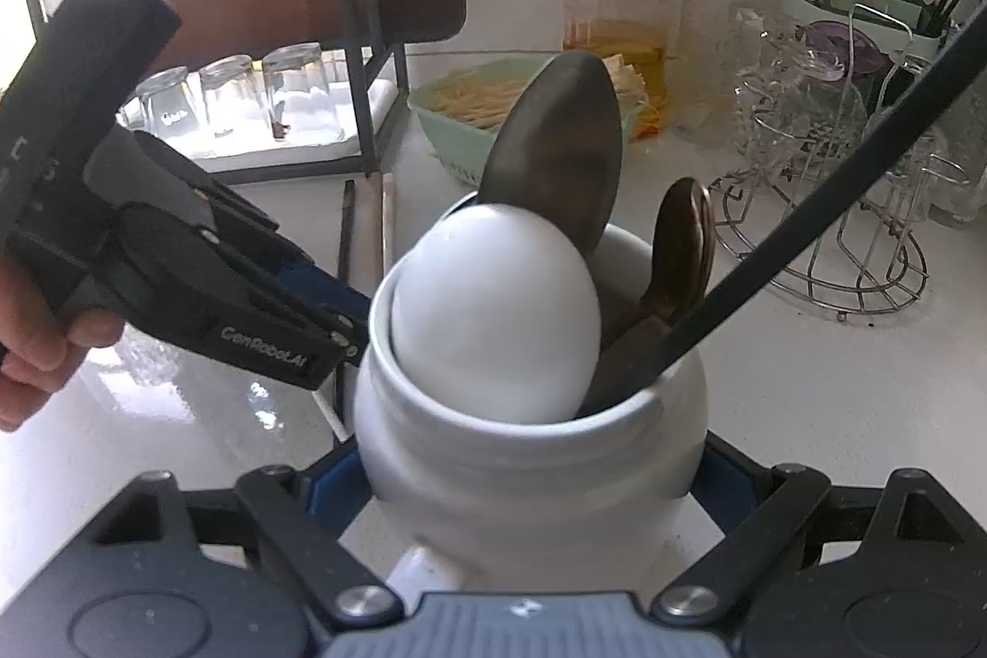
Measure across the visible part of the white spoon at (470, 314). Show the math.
Actual size ≈ 3.8 cm
Edge pixels: (388, 314), (600, 314)
Size in the image = 600 - 388 = 212 px
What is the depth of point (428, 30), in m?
0.40
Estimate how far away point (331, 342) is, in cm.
17.2
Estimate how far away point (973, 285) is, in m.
0.31
